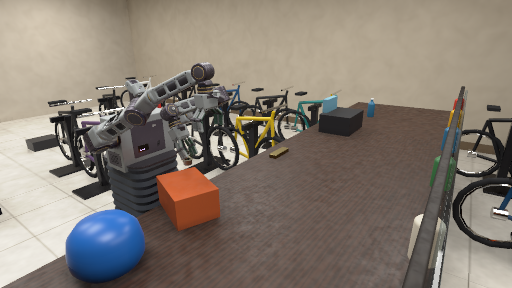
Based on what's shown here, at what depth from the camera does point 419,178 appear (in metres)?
1.84

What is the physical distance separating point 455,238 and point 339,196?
6.559ft

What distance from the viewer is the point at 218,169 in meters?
4.46

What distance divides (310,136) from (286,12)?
4.65 metres

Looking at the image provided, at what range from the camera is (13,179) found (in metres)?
4.21

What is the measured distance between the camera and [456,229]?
295.7 centimetres

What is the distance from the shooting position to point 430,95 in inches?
205.22

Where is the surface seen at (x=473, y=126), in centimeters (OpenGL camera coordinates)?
(375.4, 30.2, -496.7)

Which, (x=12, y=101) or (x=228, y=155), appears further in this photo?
(x=12, y=101)

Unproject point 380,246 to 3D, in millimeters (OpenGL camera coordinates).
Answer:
(532, -438, -1229)

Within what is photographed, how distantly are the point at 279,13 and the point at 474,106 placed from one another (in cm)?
423.7

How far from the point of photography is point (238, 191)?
1706mm

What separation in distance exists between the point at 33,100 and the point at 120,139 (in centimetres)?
847.6

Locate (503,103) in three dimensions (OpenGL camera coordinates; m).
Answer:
(4.001, 0.655, -4.653)

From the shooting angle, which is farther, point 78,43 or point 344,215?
point 78,43

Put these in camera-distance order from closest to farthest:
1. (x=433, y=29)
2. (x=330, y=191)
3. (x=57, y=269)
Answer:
(x=57, y=269)
(x=330, y=191)
(x=433, y=29)

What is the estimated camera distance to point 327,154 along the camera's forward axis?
2.26m

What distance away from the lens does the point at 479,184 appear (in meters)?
2.53

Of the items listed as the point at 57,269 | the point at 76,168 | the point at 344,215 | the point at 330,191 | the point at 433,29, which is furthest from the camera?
the point at 433,29

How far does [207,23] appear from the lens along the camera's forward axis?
7.76m

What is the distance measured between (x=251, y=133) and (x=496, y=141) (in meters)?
3.16

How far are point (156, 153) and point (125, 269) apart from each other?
778 mm
